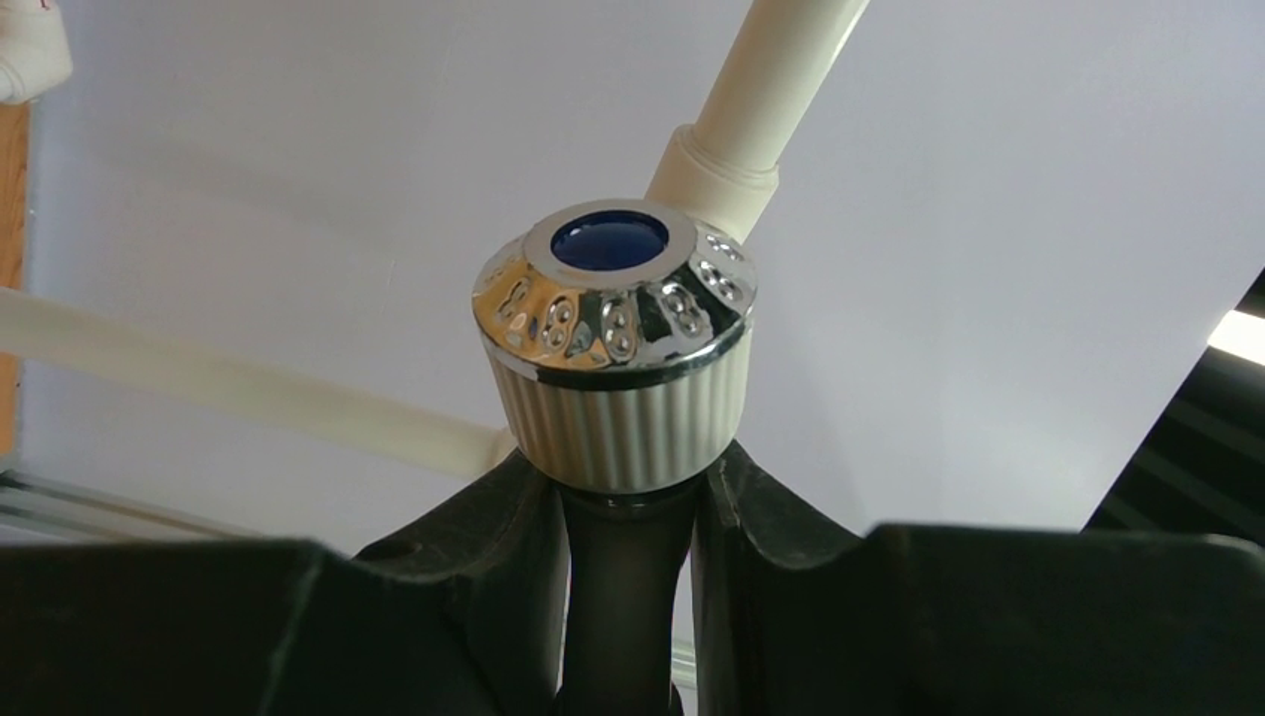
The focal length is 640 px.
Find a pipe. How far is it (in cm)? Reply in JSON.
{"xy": [54, 334], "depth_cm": 22.4}
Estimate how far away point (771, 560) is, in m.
0.066
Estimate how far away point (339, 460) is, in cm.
55.3
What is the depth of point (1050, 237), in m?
0.523
